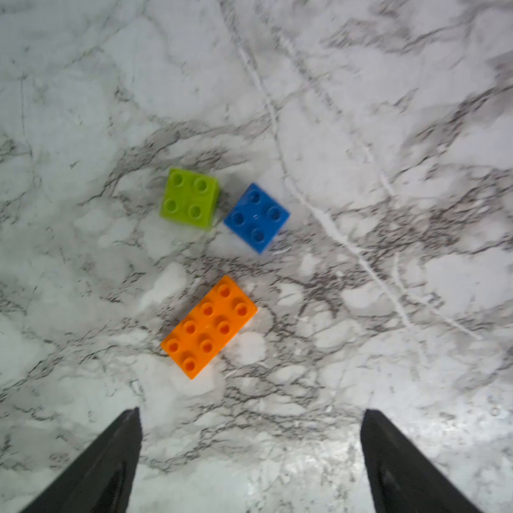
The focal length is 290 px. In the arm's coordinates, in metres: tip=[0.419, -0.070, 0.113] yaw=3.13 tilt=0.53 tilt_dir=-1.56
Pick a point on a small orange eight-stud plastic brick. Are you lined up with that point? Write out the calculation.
Small orange eight-stud plastic brick: at (224, 311)
Where the gripper would land: (248, 348)
Gap right in the picture: about -0.015 m
Gap up in the picture: about 0.025 m
Picture right, in the arm's axes = (cos(yaw), sin(yaw)) = (cos(3.13), sin(3.13)) = (-1.000, 0.012)
Picture up, in the arm's axes = (-sin(yaw), cos(yaw)) = (-0.012, -1.000)
Move = gap right * picture right + gap up * picture up = -0.015 * (-1.000, 0.012) + 0.025 * (-0.012, -1.000) = (0.015, -0.025) m
New position = tip + move = (0.419, -0.070) + (0.015, -0.025) = (0.434, -0.095) m
Distance to move = sqrt(0.015^2 + (-0.025)^2) = 0.029 m
Lined up (within 0.02 m)? 0.029 >= 0.02, so no
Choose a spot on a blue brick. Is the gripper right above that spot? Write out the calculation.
Blue brick: at (255, 219)
Where the gripper would land: (248, 348)
Gap right in the picture: about 0.005 m
Gap up in the picture: about 0.080 m
Picture right, in the arm's axes = (cos(yaw), sin(yaw)) = (cos(3.13), sin(3.13)) = (-1.000, 0.012)
Picture up, in the arm's axes = (-sin(yaw), cos(yaw)) = (-0.012, -1.000)
Move = gap right * picture right + gap up * picture up = 0.005 * (-1.000, 0.012) + 0.080 * (-0.012, -1.000) = (-0.006, -0.080) m
New position = tip + move = (0.419, -0.070) + (-0.006, -0.080) = (0.413, -0.150) m
Distance to move = sqrt((-0.006)^2 + (-0.080)^2) = 0.080 m
Lined up (within 0.02 m)? 0.080 >= 0.02, so no
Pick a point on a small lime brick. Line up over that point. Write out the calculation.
Small lime brick: at (190, 198)
Where the gripper would land: (248, 348)
Gap right in the picture: about -0.036 m
Gap up in the picture: about 0.093 m
Picture right, in the arm's axes = (cos(yaw), sin(yaw)) = (cos(3.13), sin(3.13)) = (-1.000, 0.012)
Picture up, in the arm's axes = (-sin(yaw), cos(yaw)) = (-0.012, -1.000)
Move = gap right * picture right + gap up * picture up = -0.036 * (-1.000, 0.012) + 0.093 * (-0.012, -1.000) = (0.035, -0.093) m
New position = tip + move = (0.419, -0.070) + (0.035, -0.093) = (0.454, -0.163) m
Distance to move = sqrt(0.035^2 + (-0.093)^2) = 0.099 m
Lined up before the move (within 0.02 m)? 0.099 >= 0.02, so no
